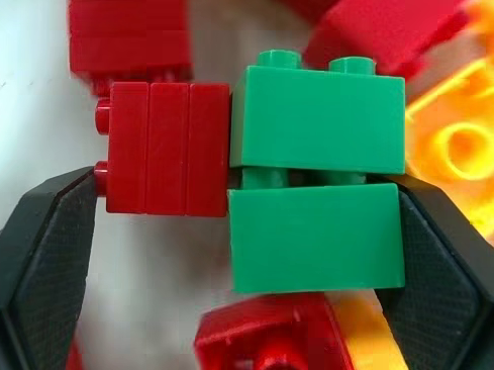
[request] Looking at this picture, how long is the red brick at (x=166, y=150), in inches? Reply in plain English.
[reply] Along its longest axis, the red brick at (x=166, y=150) measures 1.2 inches.
